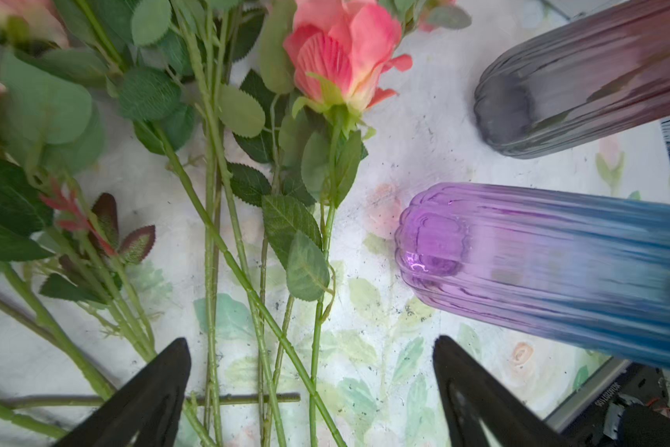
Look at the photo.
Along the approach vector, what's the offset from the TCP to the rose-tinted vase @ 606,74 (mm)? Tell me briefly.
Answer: Approximately 146 mm.
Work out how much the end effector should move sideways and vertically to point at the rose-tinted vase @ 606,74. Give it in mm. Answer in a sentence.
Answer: I'd say 210 mm to the right and 81 mm up.
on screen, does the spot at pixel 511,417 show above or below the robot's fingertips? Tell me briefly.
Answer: In the photo, the spot at pixel 511,417 is below the robot's fingertips.
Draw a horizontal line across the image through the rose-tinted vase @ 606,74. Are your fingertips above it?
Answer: No.
